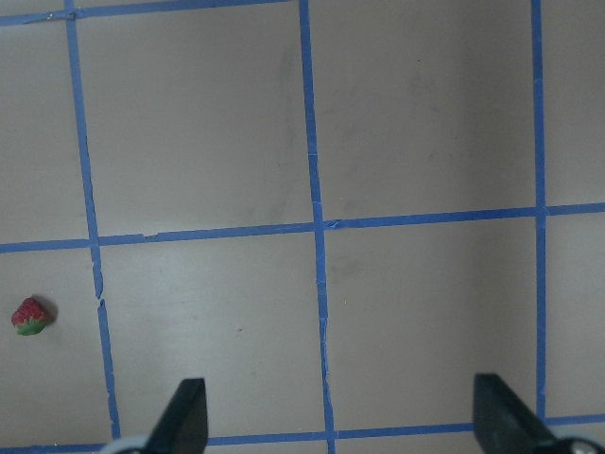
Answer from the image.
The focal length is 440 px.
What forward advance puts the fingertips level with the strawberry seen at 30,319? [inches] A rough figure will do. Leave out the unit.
11
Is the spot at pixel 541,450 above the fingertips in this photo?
no
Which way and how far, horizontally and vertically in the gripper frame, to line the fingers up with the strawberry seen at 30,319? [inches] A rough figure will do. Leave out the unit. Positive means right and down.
-12, 3
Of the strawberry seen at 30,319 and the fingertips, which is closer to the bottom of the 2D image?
the fingertips
